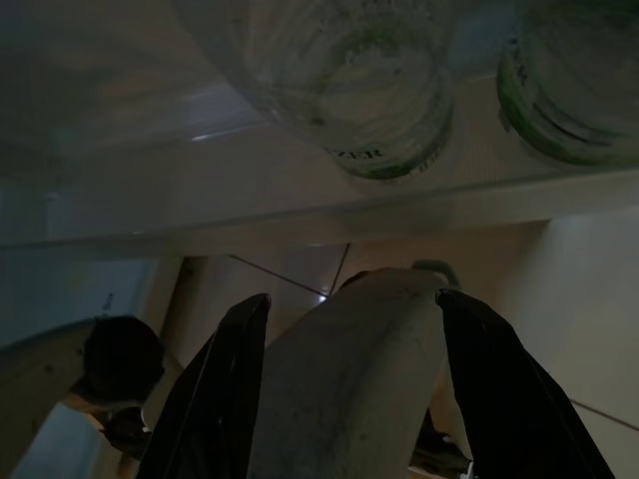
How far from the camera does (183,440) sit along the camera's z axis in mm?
64

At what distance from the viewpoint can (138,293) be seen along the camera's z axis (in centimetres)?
69.2

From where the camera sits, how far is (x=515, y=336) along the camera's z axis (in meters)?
0.09

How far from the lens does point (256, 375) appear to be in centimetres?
9.0

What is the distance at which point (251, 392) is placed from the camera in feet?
0.28

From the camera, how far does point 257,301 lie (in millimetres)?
102
